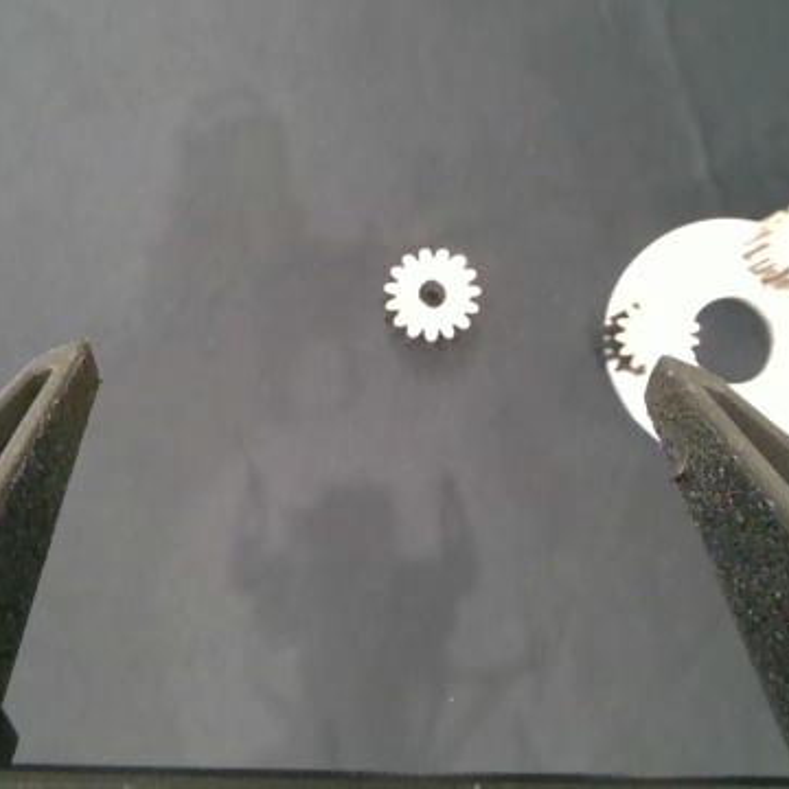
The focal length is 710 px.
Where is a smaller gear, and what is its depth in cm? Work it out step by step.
Position in the image: (432, 288)
Edges: (389, 295), (478, 295)
Span in the image = 478 - 389 = 89 px
Real span ≈ 5.0 cm
Distance from the camera = focal length * real span / span in the image = 710 * 5.0 / 89 = 39.9 cm
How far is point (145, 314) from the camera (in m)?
0.411
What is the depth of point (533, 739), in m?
0.389
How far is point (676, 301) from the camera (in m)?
0.406
